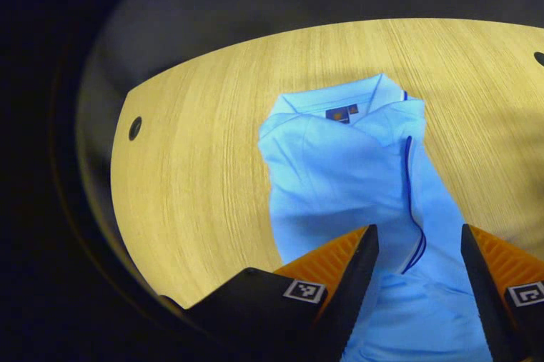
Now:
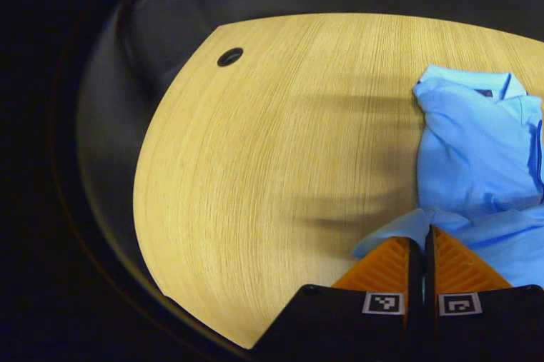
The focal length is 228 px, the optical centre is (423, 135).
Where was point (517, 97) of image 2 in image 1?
[384, 107]
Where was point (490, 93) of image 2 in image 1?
[354, 108]
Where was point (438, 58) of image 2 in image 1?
[297, 79]
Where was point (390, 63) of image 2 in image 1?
[246, 101]
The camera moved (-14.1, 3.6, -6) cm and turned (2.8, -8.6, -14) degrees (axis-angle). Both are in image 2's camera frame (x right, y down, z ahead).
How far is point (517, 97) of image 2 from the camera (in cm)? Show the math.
In image 1: (384, 107)
Lens distortion: too large to triangulate
Estimated depth: about 32.2 cm
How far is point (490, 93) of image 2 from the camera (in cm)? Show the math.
In image 1: (354, 108)
Lens distortion: too large to triangulate
Estimated depth: about 33.0 cm
